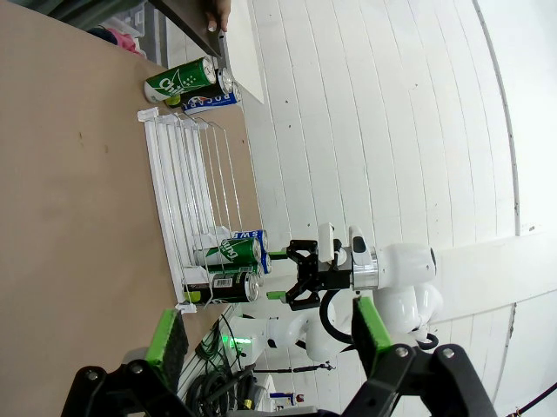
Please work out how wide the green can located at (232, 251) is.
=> The real width of the green can located at (232, 251) is roughly 5.0 cm.
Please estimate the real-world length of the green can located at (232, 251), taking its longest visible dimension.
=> The longest visible dimension of the green can located at (232, 251) is 14.0 cm.
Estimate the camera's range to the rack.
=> Relative to the camera, the rack sits at a depth of 68.5 cm.
